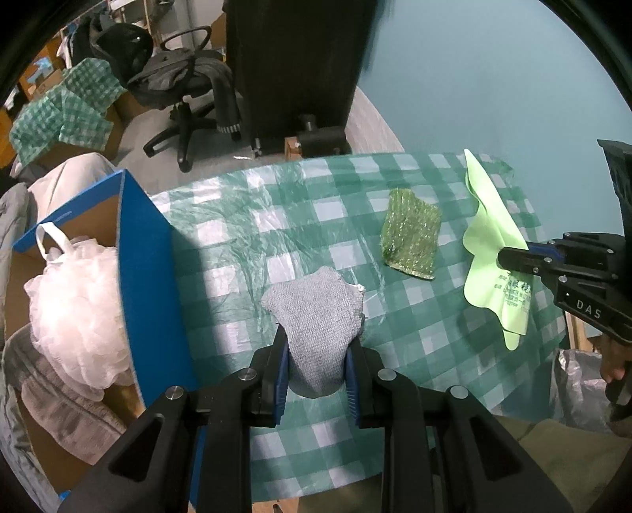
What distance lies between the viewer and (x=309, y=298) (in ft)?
0.361

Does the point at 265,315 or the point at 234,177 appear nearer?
the point at 265,315

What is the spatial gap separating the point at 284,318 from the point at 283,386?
31 mm

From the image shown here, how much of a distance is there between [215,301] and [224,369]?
6.9 cm

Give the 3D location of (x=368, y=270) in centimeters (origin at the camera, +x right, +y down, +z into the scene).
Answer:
(5.8, 0.5, 25.5)

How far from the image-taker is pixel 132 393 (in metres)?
0.181

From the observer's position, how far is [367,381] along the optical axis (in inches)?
3.02

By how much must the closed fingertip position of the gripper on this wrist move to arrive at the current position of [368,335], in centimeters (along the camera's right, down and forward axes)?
(5.5, 3.5, 10.3)

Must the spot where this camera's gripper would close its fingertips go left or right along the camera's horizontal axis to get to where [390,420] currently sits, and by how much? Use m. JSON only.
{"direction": "right", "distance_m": 0.023}

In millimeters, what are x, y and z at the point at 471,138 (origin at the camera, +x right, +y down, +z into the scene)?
(379, -307, 433)

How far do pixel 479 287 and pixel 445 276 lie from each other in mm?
93

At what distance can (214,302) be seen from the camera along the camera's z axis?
22.8 cm

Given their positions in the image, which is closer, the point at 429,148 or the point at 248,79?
the point at 429,148

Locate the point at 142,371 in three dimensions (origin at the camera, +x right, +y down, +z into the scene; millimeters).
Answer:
(-106, 65, 111)

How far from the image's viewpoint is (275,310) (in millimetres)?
110

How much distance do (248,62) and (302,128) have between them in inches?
17.86

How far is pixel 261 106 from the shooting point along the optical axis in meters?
0.816

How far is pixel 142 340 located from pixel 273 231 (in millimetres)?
174

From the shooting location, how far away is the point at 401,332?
0.777 ft

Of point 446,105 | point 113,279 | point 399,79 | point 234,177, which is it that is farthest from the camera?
point 399,79

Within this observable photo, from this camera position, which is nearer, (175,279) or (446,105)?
(175,279)

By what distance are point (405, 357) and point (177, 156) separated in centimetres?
128.5

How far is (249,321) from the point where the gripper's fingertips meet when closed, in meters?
0.116

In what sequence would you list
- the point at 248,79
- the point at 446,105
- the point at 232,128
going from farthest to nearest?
the point at 232,128, the point at 248,79, the point at 446,105

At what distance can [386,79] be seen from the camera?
0.631 metres

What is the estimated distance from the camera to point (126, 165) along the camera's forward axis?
1.052 m

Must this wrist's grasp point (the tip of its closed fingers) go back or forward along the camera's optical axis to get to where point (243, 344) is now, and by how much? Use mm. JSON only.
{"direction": "forward", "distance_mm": 88}
